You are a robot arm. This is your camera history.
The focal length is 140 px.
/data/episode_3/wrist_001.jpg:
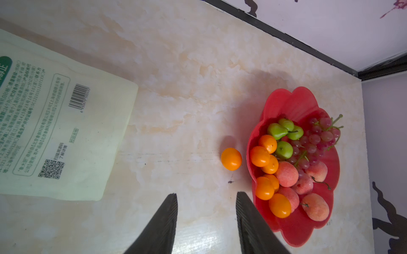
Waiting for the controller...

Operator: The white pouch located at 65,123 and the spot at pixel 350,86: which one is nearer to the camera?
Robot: The white pouch located at 65,123
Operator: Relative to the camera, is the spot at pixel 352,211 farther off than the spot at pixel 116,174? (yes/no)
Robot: Yes
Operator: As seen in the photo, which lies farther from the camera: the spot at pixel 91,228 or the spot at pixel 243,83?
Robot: The spot at pixel 243,83
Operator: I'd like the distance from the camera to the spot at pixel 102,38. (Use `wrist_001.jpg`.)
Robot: 17.8 centimetres
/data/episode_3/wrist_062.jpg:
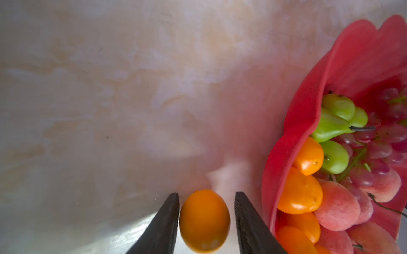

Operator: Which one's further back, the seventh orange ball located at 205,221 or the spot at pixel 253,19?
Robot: The spot at pixel 253,19
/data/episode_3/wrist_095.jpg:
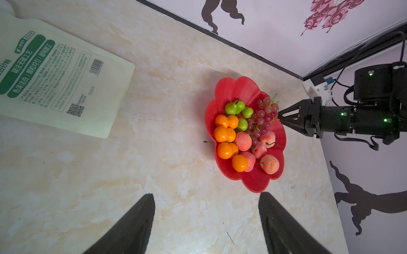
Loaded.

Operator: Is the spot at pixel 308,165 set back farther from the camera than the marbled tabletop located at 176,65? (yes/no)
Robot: Yes
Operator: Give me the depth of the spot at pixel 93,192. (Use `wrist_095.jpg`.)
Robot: 20.3 centimetres
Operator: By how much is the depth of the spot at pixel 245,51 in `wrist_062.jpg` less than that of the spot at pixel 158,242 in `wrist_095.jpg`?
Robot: 11.5 centimetres
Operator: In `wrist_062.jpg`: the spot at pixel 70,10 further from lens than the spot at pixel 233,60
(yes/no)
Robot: No
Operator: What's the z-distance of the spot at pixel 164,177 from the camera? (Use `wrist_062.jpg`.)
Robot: 9.6 centimetres
